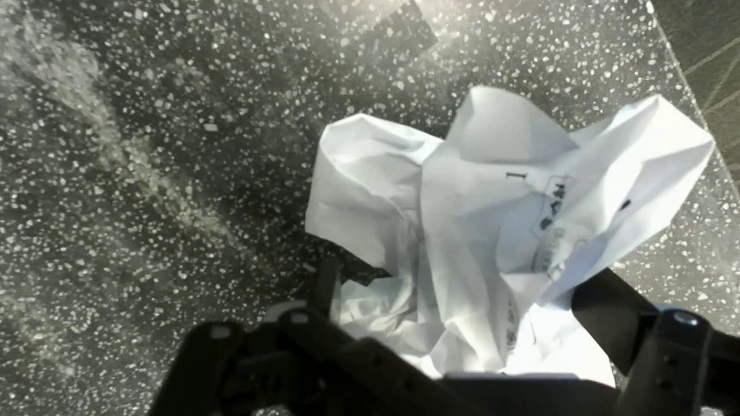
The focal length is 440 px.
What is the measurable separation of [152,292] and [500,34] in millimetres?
188

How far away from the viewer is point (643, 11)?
174 millimetres

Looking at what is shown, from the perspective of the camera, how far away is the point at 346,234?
17.6cm

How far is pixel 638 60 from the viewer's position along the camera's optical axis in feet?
0.59

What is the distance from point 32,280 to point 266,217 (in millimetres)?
112

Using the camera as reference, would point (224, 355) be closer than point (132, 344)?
Yes

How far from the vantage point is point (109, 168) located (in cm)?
19.1

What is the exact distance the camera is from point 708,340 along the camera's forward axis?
10.7cm

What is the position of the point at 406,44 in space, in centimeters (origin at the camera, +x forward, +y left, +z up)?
(17.7, -1.5, 6.5)

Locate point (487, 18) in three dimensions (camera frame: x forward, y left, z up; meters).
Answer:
(0.175, -0.046, 0.074)

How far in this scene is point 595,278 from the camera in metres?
0.15

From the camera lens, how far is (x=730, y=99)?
41.20 inches

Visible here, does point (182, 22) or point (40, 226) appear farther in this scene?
point (40, 226)

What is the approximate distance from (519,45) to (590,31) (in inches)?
1.12

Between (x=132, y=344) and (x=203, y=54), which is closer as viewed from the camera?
(x=203, y=54)

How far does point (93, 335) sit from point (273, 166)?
0.397 ft

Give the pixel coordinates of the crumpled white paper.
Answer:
(482, 204)

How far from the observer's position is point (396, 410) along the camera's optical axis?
3.05 inches

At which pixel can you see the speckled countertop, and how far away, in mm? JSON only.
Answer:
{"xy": [136, 283], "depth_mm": 204}
